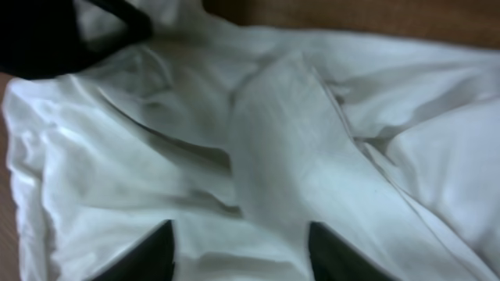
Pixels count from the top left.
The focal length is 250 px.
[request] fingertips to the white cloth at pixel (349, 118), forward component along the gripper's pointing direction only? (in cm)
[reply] Approximately 7.4 centimetres.
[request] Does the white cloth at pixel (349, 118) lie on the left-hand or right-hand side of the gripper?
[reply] Right.
